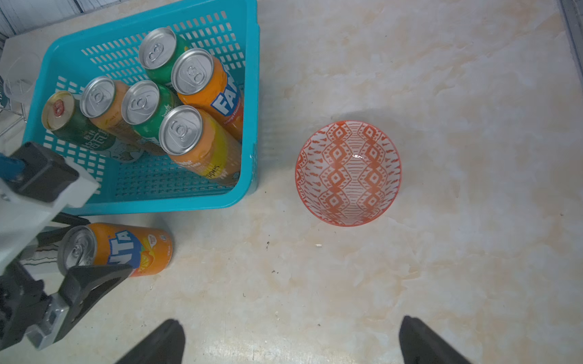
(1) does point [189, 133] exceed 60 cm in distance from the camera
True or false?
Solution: False.
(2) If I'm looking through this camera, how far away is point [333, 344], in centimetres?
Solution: 26.8 cm.
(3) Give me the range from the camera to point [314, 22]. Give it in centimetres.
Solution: 37.5 cm.
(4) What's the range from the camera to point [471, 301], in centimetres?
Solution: 24.4 cm.
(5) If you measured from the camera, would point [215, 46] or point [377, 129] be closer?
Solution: Point [377, 129].
